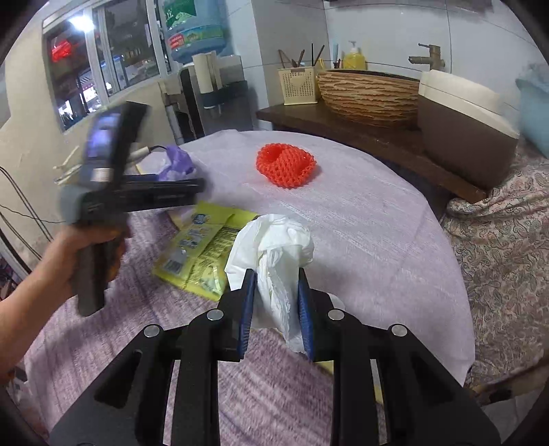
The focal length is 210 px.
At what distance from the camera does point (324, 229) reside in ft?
0.777

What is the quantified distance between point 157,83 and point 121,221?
1.105 meters

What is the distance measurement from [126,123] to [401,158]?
463 millimetres

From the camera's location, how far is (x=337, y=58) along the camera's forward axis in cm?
72.2

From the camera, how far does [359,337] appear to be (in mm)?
64

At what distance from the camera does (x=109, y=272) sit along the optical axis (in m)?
0.164

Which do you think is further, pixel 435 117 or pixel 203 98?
pixel 203 98

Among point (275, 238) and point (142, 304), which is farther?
point (142, 304)

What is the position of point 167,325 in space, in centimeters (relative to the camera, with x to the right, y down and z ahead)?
(-10.8, 10.4, 17.4)

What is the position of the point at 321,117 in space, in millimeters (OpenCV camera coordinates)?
(138, -310, 565)

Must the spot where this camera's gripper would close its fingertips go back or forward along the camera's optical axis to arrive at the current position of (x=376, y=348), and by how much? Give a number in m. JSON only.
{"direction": "back", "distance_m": 0.067}

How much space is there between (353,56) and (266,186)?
0.792 m

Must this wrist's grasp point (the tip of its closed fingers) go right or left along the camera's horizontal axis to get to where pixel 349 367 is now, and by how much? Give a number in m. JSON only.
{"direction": "right", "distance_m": 0.022}

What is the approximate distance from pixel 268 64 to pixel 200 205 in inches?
27.63

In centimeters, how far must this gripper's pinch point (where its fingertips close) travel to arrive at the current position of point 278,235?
2.8

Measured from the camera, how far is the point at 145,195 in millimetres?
161

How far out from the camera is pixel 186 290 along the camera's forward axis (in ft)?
0.666

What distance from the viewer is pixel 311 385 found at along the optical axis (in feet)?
0.408

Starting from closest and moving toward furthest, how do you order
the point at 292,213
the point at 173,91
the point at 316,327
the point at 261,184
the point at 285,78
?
the point at 316,327 → the point at 292,213 → the point at 261,184 → the point at 285,78 → the point at 173,91

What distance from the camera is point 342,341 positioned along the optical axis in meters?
0.063

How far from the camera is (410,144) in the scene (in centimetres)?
38.0

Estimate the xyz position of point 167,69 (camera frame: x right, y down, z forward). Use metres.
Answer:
(-0.585, -0.837, 0.821)

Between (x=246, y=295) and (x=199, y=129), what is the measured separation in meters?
0.901

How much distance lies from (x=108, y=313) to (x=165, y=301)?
0.310 ft

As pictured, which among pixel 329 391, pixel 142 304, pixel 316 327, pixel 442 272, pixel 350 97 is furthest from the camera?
pixel 350 97

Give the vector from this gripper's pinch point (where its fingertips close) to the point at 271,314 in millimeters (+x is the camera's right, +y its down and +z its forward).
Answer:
(-3, 18, -14)
